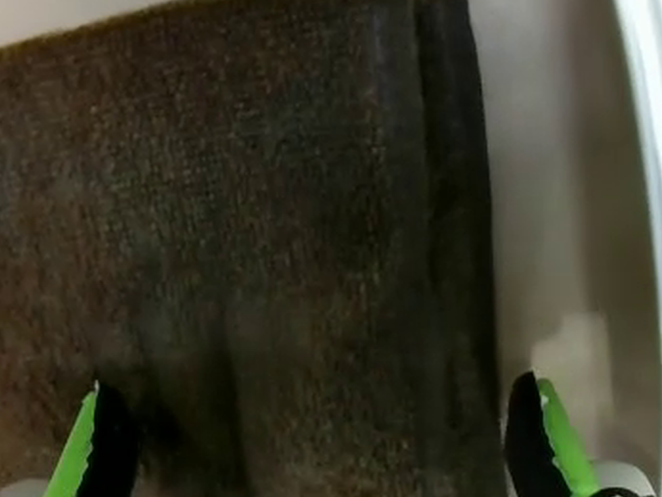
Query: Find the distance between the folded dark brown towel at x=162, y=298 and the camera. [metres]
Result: Approximately 0.139 metres
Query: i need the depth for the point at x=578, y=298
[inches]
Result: Approximately 5.8 inches
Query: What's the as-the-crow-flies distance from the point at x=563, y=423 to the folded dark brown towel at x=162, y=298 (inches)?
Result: Approximately 3.2 inches
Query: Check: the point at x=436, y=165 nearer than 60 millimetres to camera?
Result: No
